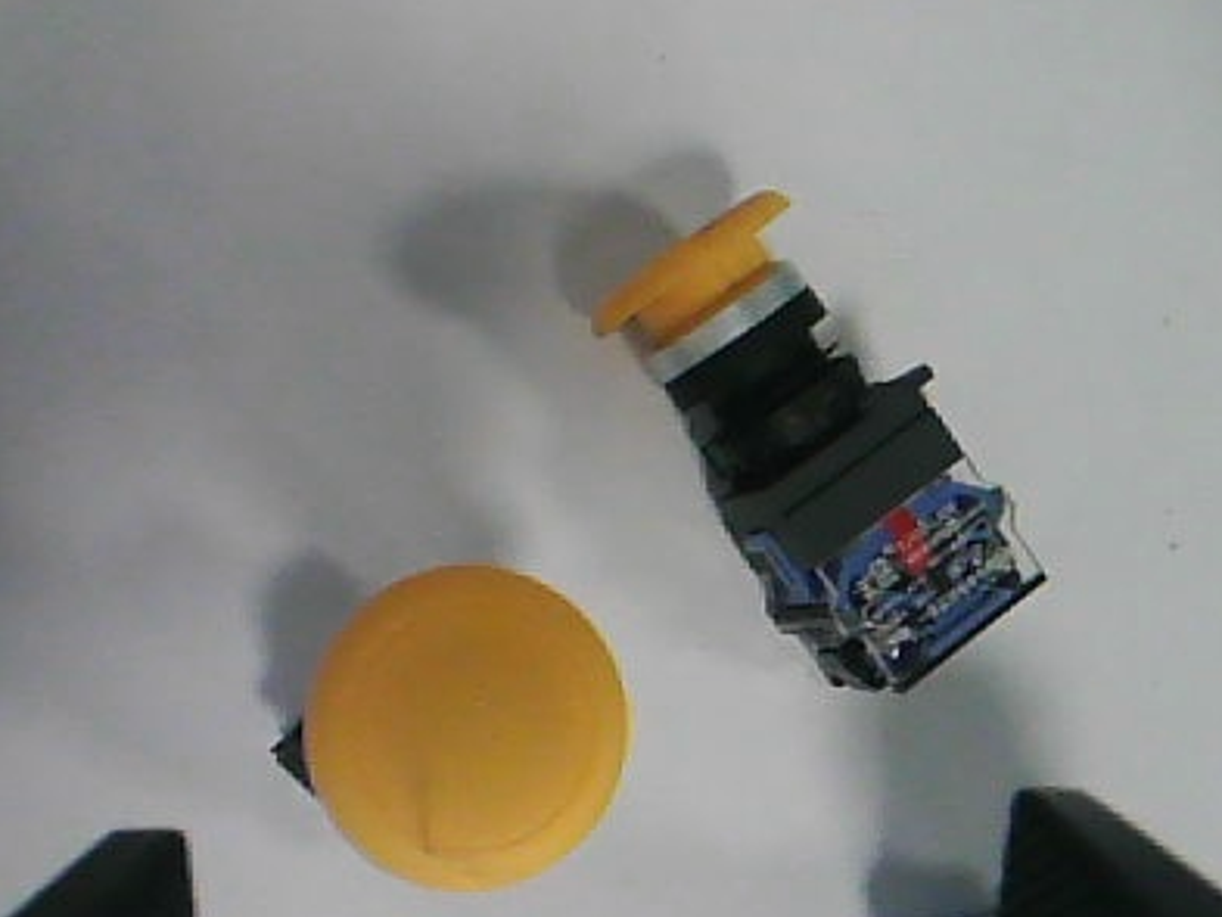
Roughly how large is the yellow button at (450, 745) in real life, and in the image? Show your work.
True size: about 3.8 cm
Opposite edges: (354, 842), (580, 616)
Size in pixels = sqrt((580 - 354)^2 + (842 - 616)^2) = 320 px
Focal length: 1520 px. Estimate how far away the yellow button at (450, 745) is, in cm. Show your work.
Depth = focal length * true size / size in pixels = 1520 * 3.8 / 320 = 18.1 cm
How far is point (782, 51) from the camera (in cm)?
29.5
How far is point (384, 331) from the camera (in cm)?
27.1
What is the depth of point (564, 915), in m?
0.27
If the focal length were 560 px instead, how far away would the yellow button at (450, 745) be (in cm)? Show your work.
Depth = focal length * true size / size in pixels = 560 * 3.8 / 320 = 6.7 cm
